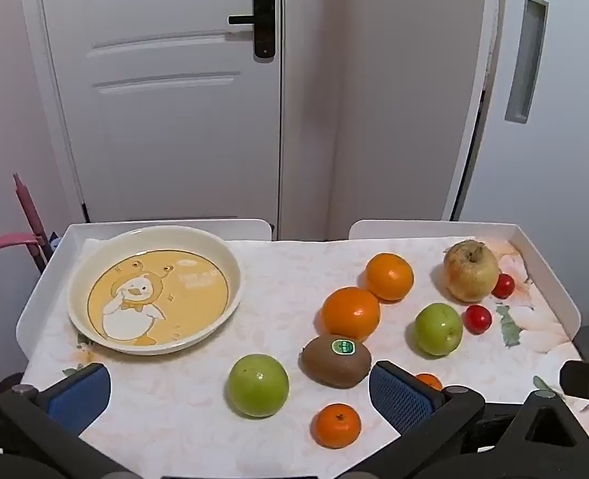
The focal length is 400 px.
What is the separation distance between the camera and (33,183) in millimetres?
1126

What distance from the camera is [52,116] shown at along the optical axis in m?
1.18

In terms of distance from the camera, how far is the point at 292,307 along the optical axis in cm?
44.8

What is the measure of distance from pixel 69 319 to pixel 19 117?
982 millimetres

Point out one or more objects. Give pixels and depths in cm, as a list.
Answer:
- white door [158, 62]: 115.6 cm
- cream plate [82, 274]: 42.4 cm
- yellowish apple [470, 271]: 44.3 cm
- kiwi [335, 361]: 35.4 cm

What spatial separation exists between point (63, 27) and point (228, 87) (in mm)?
593

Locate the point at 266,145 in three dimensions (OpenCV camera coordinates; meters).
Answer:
(-0.093, -0.328, 1.379)

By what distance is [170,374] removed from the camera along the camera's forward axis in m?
0.36

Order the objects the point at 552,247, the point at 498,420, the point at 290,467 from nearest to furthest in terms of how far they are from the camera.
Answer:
the point at 498,420 < the point at 290,467 < the point at 552,247

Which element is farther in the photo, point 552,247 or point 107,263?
point 552,247

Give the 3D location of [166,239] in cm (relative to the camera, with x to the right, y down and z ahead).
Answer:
(-16.2, -0.2, 49.6)

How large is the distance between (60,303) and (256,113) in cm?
103.4

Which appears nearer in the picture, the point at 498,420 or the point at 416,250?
the point at 498,420

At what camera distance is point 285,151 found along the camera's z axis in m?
1.40

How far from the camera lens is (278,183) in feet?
4.84

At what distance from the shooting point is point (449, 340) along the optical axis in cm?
38.3

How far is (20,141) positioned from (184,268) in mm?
966

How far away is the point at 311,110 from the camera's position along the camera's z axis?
4.329ft
